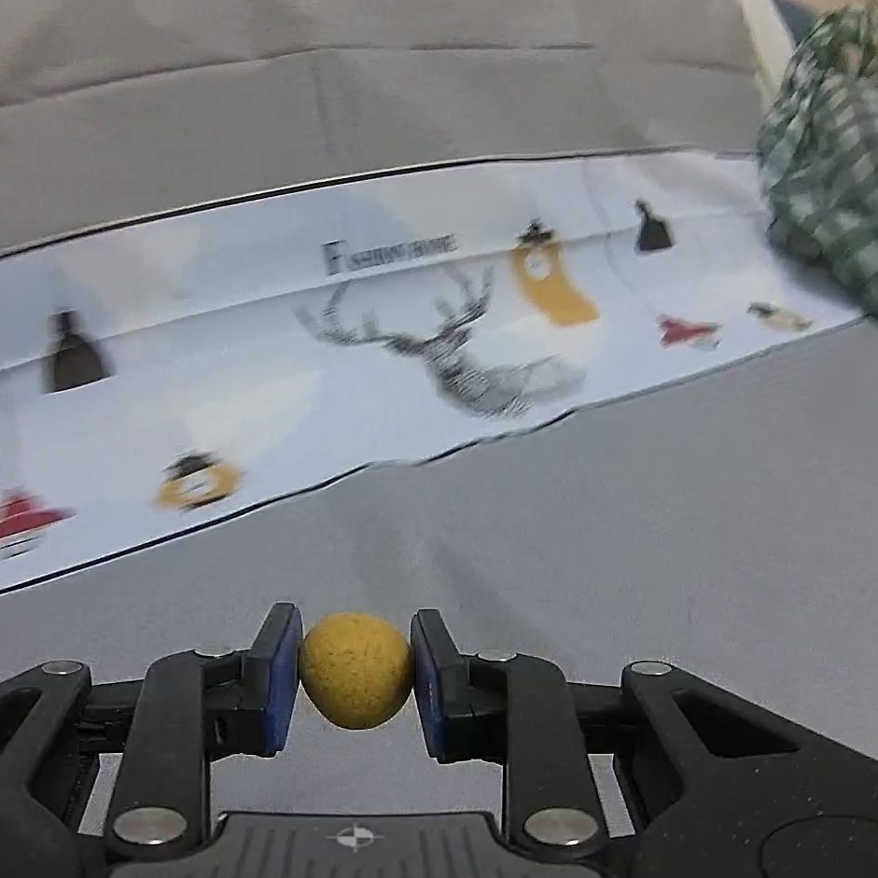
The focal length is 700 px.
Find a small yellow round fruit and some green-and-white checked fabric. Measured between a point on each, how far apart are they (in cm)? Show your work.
Small yellow round fruit: at (356, 658), depth ≈ 12.3 cm
Green-and-white checked fabric: at (849, 144), depth ≈ 67.2 cm
Gap across the image ≈ 77.2 cm
Depth gap = 67.2 - 12.3 = 54.9 cm
Total distance = sqrt(gap across the image^2 + depth gap^2) = sqrt(77.2^2 + 54.9^2) = 94.7 cm
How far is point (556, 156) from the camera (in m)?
0.671
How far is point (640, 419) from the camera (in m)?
0.503
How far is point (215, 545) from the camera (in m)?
0.418
